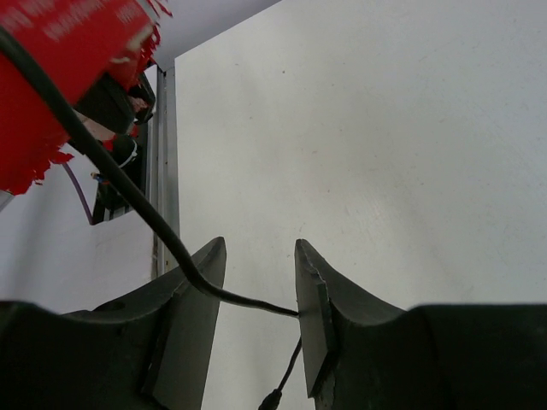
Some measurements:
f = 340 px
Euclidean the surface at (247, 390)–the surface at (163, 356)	27.5 cm
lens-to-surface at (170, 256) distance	43.9 cm
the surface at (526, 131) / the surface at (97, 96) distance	38.4 cm
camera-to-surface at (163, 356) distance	6.4 cm
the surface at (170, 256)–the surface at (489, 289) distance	35.4 cm
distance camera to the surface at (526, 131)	33.3 cm
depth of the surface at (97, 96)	12.9 cm
